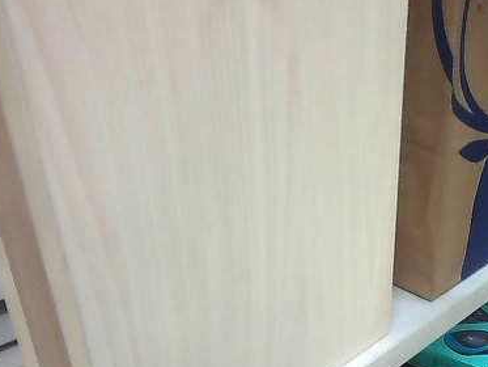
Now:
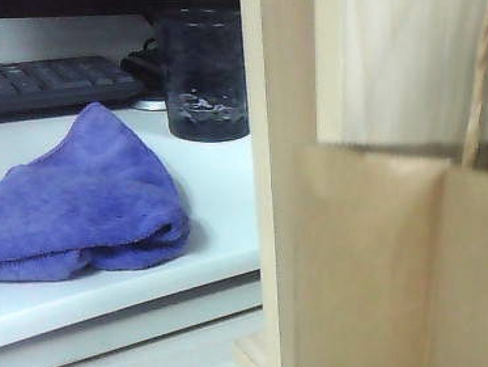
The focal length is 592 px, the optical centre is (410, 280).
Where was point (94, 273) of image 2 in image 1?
out of view
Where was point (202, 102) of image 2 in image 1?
out of view
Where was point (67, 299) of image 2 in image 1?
out of view
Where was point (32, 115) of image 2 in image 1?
out of view
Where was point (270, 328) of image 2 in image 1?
[25, 352]
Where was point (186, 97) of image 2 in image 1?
out of view
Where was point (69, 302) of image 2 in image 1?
out of view
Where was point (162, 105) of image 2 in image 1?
out of view
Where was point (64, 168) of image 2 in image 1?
out of view
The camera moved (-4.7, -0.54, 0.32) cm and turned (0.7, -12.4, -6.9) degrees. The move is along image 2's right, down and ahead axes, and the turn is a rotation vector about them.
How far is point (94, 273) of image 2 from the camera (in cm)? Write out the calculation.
Same point in image 1: out of view, so can't triangulate
Estimated depth ≈ 33.2 cm
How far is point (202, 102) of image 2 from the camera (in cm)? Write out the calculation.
Same point in image 1: out of view, so can't triangulate
Estimated depth ≈ 50.9 cm
